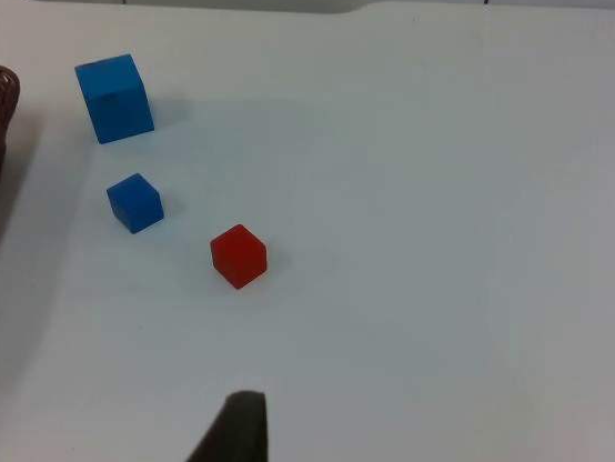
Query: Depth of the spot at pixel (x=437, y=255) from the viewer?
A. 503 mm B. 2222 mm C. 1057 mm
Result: A
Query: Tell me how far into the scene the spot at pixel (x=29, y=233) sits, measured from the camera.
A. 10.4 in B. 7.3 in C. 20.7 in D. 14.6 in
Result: C
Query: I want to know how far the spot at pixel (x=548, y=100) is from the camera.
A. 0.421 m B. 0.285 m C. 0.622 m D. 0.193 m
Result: C
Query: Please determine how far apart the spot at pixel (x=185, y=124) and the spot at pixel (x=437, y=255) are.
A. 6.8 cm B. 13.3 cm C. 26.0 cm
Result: C
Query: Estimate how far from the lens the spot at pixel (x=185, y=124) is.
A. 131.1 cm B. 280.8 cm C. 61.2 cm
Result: C
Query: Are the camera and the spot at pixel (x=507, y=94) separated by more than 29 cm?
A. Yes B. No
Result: A
